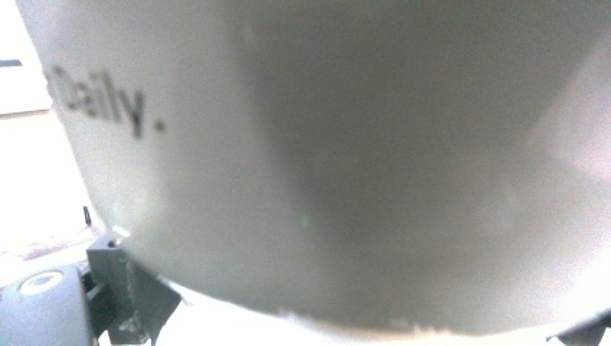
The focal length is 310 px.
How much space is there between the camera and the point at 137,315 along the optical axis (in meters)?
0.075

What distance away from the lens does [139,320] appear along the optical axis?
0.075 m
